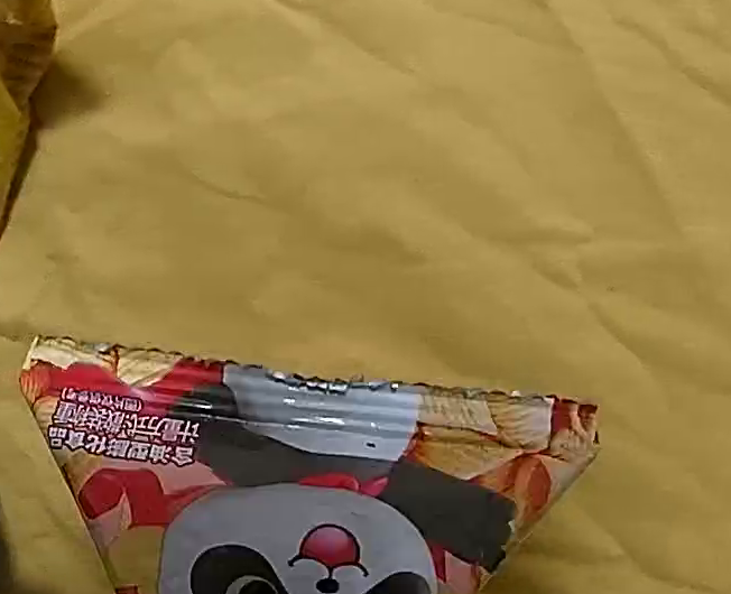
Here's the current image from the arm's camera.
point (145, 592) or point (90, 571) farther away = Point (90, 571).
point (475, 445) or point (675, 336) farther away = Point (675, 336).
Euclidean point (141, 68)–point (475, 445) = 4.9 inches.
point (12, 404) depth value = 6.3 inches.
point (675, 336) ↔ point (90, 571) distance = 6.1 inches.
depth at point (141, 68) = 6.2 inches.
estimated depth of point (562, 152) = 5.9 inches.
